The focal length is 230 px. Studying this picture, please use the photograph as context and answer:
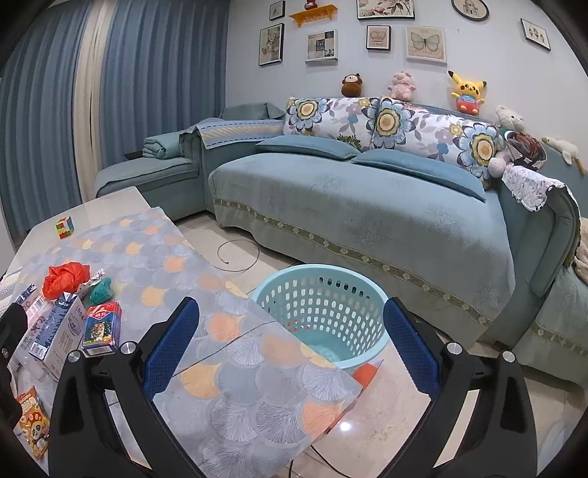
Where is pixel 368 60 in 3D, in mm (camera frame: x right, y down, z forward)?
(527, -1269, 1175)

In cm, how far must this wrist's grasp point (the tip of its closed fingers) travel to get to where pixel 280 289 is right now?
36.5

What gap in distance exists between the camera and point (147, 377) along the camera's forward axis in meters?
0.053

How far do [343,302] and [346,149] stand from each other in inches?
35.60

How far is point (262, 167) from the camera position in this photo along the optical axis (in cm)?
103.4

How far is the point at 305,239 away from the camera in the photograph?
93.2cm

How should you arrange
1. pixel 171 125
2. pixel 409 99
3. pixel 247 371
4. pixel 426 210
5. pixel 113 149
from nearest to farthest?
pixel 247 371, pixel 426 210, pixel 409 99, pixel 113 149, pixel 171 125

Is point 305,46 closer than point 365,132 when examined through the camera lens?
No

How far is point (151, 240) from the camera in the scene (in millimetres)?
457

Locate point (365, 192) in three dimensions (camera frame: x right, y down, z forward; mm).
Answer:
(242, -157, 739)

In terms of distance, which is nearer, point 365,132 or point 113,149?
point 365,132

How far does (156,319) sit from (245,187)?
897 millimetres

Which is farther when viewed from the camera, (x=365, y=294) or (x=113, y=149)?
(x=113, y=149)

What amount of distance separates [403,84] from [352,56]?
495 mm

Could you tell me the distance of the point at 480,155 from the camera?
767 mm

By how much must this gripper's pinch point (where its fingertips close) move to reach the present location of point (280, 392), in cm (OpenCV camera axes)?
(-1.5, 12.0, 6.4)

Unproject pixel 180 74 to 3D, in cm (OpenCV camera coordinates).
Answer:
(-121.6, -176.4, 172.9)

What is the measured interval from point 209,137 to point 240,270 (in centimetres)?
78.4

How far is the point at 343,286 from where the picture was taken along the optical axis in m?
0.503

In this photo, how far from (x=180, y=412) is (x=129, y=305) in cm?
20.3

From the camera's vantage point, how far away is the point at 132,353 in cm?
5.6

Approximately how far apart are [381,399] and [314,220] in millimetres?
667

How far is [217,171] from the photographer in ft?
3.943

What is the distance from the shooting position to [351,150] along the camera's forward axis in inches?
45.48

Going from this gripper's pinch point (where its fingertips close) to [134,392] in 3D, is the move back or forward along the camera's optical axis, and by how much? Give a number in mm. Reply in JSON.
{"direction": "back", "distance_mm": 88}

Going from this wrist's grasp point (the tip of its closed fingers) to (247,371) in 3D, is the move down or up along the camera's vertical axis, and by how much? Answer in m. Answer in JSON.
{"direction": "down", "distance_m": 0.108}

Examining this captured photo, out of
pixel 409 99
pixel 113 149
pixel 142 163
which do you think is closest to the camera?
pixel 409 99
